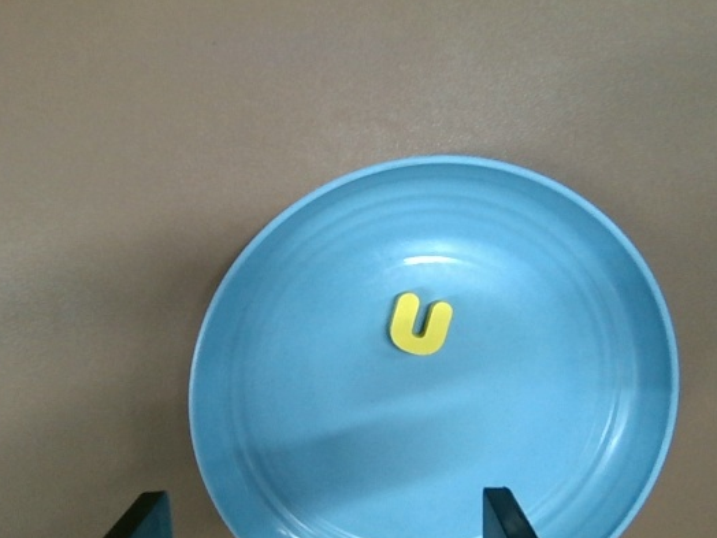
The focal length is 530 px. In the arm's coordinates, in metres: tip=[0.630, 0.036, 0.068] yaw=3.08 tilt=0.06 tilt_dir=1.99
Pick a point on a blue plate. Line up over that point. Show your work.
Blue plate: at (349, 451)
Going straight down, the gripper lands at: (331, 414)
Offset right in the picture ≈ 0.007 m
Offset up in the picture ≈ -0.018 m
Picture right, in the arm's axes = (cos(yaw), sin(yaw)) = (cos(3.08), sin(3.08)) = (-0.998, 0.062)
Picture up, in the arm's axes = (-sin(yaw), cos(yaw)) = (-0.062, -0.998)
Move = offset right × picture right + offset up × picture up = 0.007 × (-0.998, 0.062) + (-0.018) × (-0.062, -0.998) = (-0.006, 0.018) m
Goal = tip + move = (0.630, 0.036) + (-0.006, 0.018) = (0.624, 0.054) m
Length of the move = √((-0.006)² + 0.018²) = 0.019 m
Already lined up (within 0.02 m)? 0.019 < 0.02, so yes
